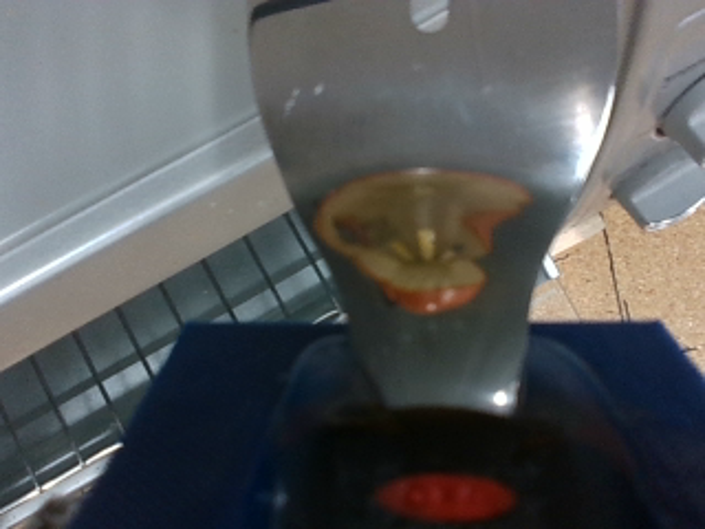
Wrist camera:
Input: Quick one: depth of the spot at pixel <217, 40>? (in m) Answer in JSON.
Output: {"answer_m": 0.151}
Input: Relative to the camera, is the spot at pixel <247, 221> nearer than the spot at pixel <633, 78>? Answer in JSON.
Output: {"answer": true}
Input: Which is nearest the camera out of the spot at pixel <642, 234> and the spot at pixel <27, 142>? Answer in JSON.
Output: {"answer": "spot at pixel <27, 142>"}
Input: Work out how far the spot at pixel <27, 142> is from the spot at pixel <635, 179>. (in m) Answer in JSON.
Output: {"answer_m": 0.218}
